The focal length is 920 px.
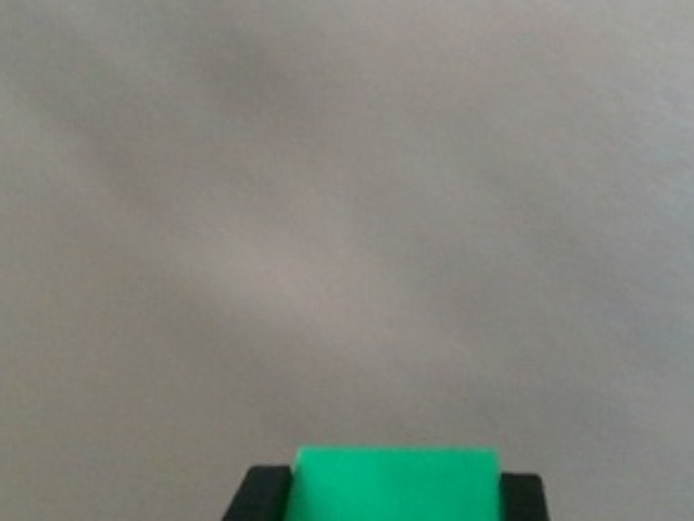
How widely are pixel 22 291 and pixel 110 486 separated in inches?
2.48

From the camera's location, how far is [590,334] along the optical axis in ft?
0.810

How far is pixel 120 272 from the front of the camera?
25.3cm

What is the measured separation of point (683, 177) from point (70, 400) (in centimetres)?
17.7

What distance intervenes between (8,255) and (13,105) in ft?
0.133

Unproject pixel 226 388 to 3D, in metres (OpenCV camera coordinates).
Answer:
(-0.032, 0.035, 0.262)

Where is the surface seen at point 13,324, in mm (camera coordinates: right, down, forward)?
(-89, 17, 261)

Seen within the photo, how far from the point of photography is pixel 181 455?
10.66 inches

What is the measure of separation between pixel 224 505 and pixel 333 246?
0.286ft

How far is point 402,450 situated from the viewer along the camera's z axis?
151 millimetres

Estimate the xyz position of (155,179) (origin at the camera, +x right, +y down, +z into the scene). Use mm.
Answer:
(-49, -21, 244)

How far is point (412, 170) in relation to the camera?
234 mm

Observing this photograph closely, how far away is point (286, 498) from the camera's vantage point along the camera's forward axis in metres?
0.154

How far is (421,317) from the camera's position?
9.82 inches

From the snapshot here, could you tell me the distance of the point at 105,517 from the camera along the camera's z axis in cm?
28.1

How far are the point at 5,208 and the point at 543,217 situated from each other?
0.140 meters

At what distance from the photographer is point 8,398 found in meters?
0.269

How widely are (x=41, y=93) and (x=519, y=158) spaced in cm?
12.1
